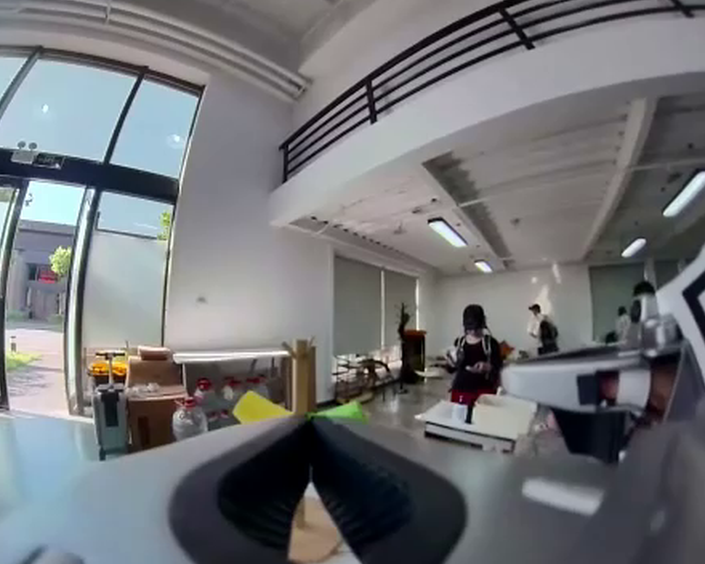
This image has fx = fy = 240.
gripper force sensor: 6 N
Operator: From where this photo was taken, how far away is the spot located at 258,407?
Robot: 0.31 metres
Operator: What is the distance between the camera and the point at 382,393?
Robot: 4.12 metres
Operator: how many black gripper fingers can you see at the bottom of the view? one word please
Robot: two
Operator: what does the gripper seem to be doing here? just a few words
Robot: handling an upright wooden piece
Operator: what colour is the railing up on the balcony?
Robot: the balcony railing is black.
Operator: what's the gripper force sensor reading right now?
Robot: the gripper force sensor reads 6 N.
